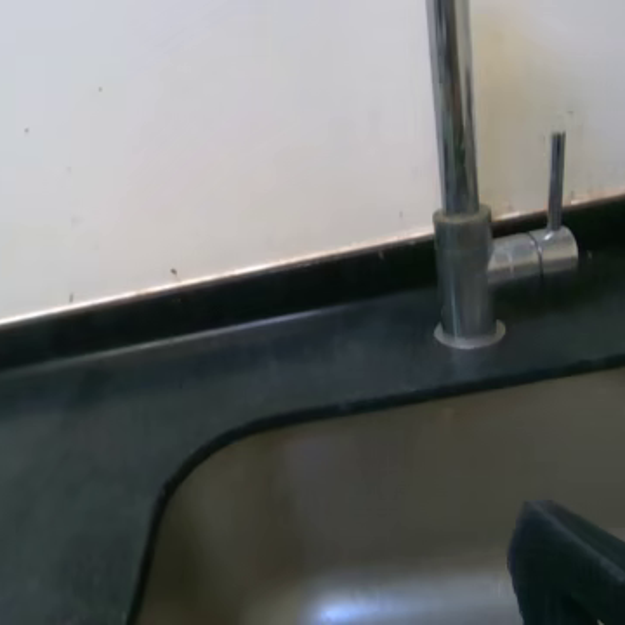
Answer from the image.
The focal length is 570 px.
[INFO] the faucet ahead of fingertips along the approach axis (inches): 11
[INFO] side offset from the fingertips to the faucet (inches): 6 to the right
